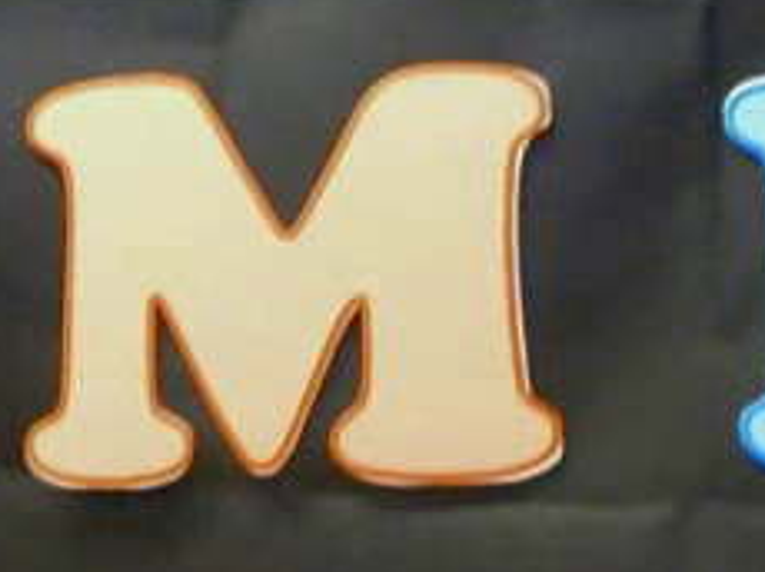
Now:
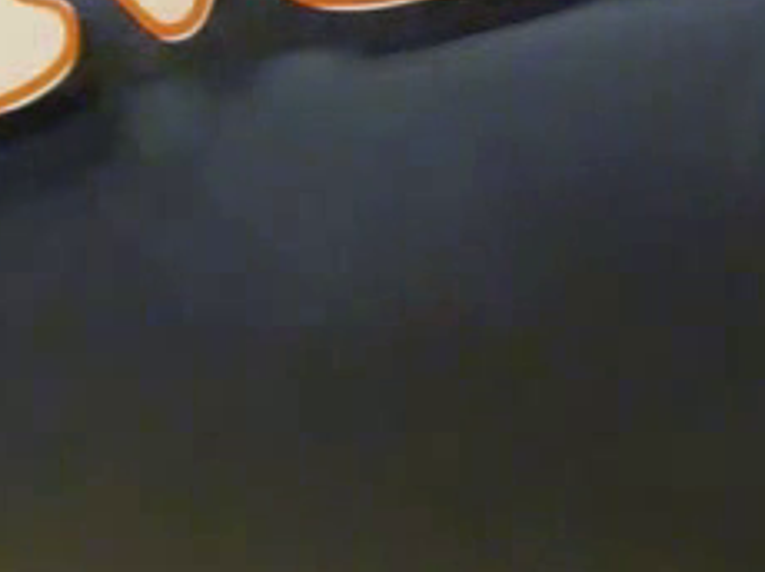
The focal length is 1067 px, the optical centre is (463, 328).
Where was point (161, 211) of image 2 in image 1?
[209, 570]
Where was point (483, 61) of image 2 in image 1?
[447, 525]
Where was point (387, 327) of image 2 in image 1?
out of view
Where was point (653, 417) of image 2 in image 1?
out of view
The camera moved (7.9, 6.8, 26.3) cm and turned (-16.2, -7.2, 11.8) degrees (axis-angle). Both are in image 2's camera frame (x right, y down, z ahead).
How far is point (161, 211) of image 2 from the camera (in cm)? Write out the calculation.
In image 1: (209, 570)
Lens distortion: too large to triangulate
Estimated depth ≈ 47.9 cm
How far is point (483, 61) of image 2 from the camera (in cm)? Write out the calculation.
In image 1: (447, 525)
Lens distortion: too large to triangulate
Estimated depth ≈ 43.9 cm
